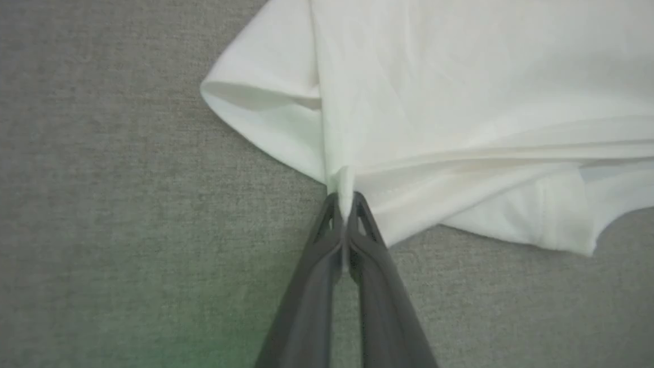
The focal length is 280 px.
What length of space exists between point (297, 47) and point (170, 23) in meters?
0.06

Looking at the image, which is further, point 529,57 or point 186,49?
point 529,57

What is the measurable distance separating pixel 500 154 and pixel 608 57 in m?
0.11

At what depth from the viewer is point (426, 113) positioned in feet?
0.47

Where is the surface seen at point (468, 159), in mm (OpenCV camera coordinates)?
(72, -13, 140)

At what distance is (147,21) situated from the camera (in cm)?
12.7

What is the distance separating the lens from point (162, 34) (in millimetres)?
128

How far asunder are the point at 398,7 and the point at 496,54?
63mm

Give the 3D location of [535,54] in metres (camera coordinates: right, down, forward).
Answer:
(0.124, -0.077, 0.158)

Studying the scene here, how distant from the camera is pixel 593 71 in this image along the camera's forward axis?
0.541 feet

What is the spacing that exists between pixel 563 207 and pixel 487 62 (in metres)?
0.09

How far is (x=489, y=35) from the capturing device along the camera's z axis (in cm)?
15.7

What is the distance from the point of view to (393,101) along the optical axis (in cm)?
14.0

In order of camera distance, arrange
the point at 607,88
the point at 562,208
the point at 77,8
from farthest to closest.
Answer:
the point at 607,88
the point at 562,208
the point at 77,8

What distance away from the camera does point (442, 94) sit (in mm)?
147

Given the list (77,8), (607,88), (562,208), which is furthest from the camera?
(607,88)

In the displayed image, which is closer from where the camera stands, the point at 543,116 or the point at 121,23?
the point at 121,23

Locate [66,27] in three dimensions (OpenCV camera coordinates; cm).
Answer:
(-11.5, -6.9, 11.8)

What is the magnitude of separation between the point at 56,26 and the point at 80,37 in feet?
0.04

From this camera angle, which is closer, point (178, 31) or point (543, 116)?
point (178, 31)

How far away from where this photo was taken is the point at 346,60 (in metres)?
0.14

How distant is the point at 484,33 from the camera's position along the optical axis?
157mm

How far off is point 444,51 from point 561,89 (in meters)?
0.08
